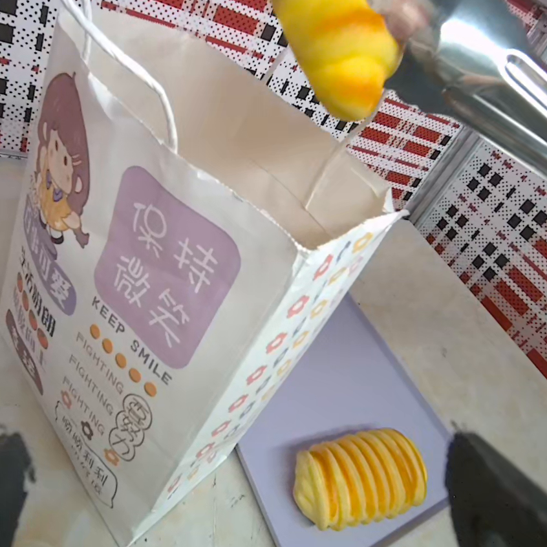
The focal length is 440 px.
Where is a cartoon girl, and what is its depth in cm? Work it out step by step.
Location: (60, 181)
Endpoints: (61, 74), (61, 242)
Apparent size = 242 - 74 = 168 px
True size ~ 9.0 cm
Depth = focal length * true size / apparent size = 440 * 9.0 / 168 = 23.6 cm
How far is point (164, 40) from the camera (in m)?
0.328
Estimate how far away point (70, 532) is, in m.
0.302
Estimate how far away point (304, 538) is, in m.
0.359
